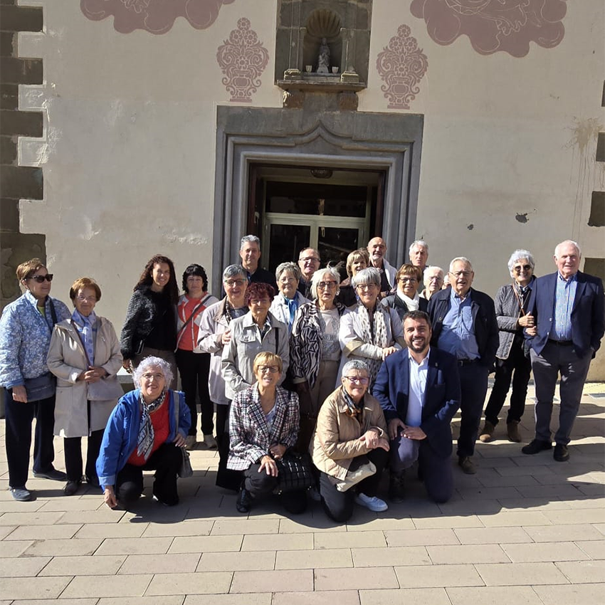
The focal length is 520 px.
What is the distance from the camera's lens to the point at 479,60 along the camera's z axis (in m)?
5.43

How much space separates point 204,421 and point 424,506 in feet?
6.15

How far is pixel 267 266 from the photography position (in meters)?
6.64

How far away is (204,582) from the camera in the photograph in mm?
2436

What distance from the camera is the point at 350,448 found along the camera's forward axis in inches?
121

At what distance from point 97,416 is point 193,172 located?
9.79ft

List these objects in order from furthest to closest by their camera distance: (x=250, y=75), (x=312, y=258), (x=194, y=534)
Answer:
1. (x=250, y=75)
2. (x=312, y=258)
3. (x=194, y=534)

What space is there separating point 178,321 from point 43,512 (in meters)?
1.58

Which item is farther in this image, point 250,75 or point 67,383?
point 250,75

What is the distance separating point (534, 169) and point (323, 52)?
8.41ft

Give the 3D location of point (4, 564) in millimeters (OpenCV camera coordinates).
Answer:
(-1499, 1316, 2613)

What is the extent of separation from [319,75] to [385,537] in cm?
446

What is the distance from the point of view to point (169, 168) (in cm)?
553

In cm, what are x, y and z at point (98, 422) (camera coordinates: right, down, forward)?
(-137, 81, 349)

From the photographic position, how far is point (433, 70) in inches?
215

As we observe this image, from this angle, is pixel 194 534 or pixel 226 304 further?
pixel 226 304

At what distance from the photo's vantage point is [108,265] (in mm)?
5637

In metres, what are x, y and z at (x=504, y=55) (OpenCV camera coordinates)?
(2.12, -2.58, 5.43)

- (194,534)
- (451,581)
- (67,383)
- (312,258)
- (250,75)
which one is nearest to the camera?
(451,581)

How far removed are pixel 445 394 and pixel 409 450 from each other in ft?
1.40

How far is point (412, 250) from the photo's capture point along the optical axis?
453cm

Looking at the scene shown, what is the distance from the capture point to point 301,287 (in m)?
4.20
